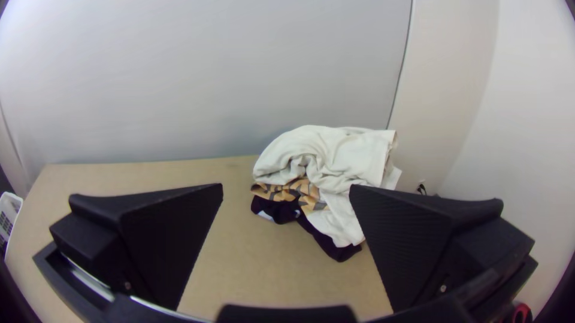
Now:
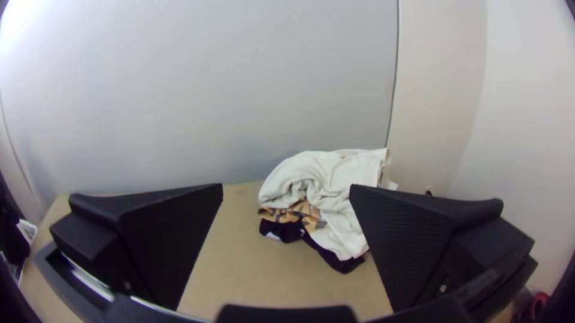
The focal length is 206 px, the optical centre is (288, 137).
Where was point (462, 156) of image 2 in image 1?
[458, 153]
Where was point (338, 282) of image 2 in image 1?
[333, 271]
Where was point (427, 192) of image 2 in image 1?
[421, 185]
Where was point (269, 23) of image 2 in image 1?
out of view
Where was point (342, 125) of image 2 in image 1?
[345, 104]
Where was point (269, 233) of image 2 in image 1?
[262, 212]
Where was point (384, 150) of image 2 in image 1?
[392, 132]
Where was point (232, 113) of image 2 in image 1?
[230, 81]
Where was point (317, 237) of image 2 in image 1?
[314, 220]
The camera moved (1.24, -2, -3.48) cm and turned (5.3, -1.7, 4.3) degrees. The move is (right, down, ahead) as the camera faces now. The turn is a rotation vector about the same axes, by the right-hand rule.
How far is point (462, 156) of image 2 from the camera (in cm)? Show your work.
Match in image 1: (458, 153)
Lens distortion: too large to triangulate
Depth ~ 112.9 cm
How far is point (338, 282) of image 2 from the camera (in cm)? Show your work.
Match in image 1: (333, 271)
Lens distortion: too large to triangulate
Depth ~ 31.7 cm
